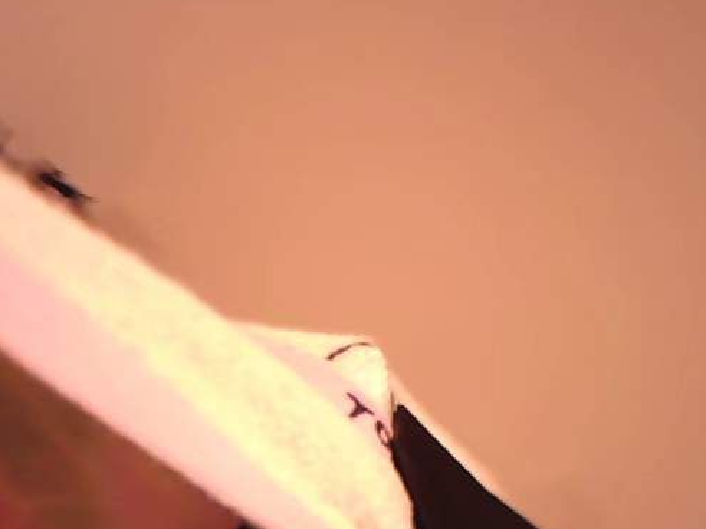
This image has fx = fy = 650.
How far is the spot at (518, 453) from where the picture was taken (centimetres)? The camera is 57 centimetres from the spot at (518, 453).
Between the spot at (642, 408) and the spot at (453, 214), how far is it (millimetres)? Somewhere around 220 millimetres.
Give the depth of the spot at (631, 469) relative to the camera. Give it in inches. Estimated at 21 inches.
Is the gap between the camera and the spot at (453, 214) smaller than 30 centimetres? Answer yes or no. no
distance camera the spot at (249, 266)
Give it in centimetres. It's about 64 centimetres away.
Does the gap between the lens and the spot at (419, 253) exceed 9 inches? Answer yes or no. yes
